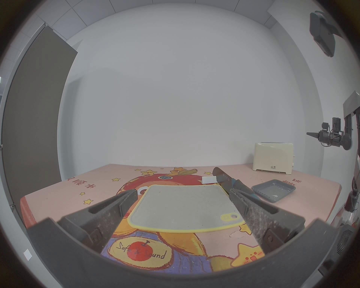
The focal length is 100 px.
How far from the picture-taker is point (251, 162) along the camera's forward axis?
0.621 m

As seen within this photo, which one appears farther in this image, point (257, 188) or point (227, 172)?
point (227, 172)

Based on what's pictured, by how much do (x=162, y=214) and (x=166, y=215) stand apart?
1.1 centimetres

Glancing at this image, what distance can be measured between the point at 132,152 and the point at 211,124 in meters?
0.542

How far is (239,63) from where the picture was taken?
590mm

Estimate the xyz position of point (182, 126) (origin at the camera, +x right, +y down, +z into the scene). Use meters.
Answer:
(0.020, -0.105, 0.603)

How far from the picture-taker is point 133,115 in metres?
0.593

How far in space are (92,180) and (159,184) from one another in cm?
29.9

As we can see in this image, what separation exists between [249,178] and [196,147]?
1.125ft

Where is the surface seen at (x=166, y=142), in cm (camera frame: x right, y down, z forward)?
(-8.0, -1.2, 60.3)

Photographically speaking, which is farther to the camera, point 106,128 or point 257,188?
point 106,128

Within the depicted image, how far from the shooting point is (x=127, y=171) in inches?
19.01

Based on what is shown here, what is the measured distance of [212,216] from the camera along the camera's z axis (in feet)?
0.597

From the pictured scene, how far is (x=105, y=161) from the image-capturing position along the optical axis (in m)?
0.598

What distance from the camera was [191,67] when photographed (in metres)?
0.588

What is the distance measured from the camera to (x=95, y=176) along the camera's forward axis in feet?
1.187
